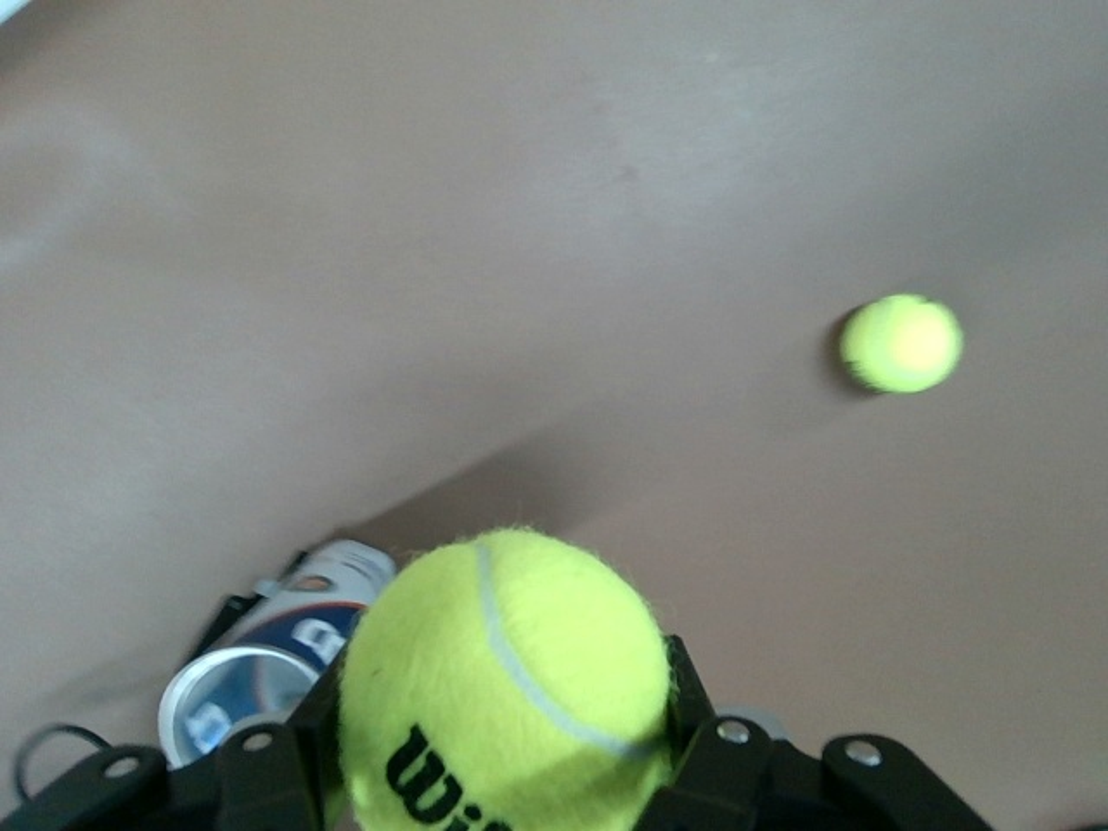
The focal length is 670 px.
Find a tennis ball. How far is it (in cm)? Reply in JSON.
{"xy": [506, 682], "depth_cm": 10.7}
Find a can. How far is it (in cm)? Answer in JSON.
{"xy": [260, 670], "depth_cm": 35.0}
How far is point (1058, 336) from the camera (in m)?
0.489
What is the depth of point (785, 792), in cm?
10.2
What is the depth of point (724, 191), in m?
0.461
